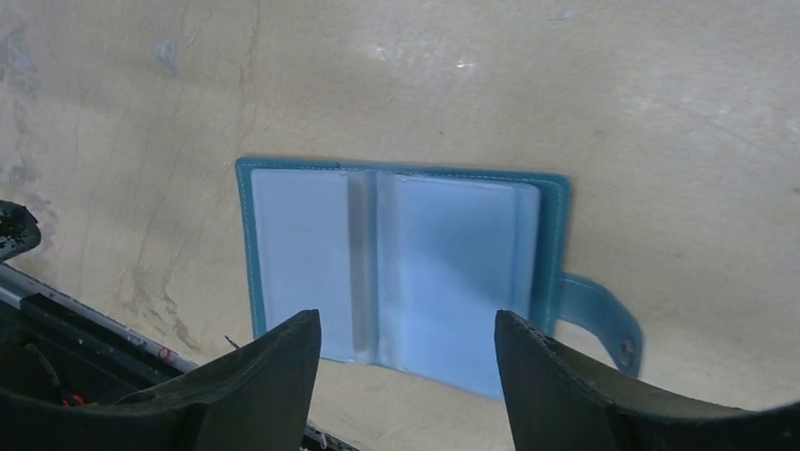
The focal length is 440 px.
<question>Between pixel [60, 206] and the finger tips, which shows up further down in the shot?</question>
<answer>The finger tips.</answer>
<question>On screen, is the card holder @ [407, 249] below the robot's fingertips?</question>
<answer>No.</answer>
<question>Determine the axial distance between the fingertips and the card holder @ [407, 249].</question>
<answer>5.0 centimeters.</answer>
